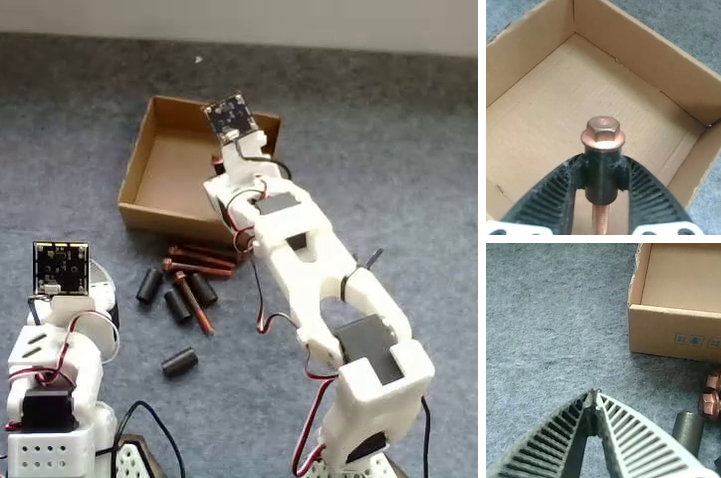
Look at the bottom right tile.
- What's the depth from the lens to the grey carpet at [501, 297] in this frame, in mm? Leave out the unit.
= 273
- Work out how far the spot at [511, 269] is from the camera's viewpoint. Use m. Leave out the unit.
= 0.293
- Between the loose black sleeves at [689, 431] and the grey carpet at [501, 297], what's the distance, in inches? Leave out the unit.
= 8.1
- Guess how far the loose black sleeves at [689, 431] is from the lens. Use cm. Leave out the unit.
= 17.6
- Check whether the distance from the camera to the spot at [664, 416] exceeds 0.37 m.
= No.
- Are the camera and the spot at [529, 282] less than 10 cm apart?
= No.
